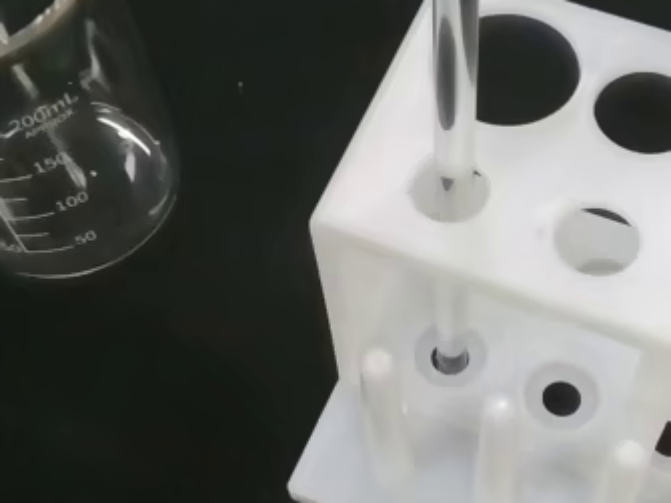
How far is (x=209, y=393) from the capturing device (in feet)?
1.048

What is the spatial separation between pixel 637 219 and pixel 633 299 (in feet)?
0.058

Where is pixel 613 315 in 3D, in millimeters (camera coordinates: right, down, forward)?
(52, 12, 224)

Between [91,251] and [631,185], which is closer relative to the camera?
[631,185]

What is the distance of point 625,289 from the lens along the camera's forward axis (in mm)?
227

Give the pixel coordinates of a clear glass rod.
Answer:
(453, 33)

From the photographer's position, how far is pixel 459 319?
11.56 inches

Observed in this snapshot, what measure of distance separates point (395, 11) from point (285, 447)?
0.470 ft

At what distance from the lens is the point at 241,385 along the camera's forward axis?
1.049ft

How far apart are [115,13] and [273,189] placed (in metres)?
0.082

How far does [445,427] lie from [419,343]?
22 mm

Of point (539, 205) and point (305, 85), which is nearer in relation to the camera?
point (539, 205)

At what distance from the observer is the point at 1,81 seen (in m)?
0.262

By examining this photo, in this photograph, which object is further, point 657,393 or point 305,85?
point 305,85

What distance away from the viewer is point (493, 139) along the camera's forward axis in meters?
0.245

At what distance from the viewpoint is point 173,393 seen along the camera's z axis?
320 mm

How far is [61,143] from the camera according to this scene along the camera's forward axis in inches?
11.35

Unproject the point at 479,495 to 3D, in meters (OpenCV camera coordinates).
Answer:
(0.034, 0.057, 0.283)
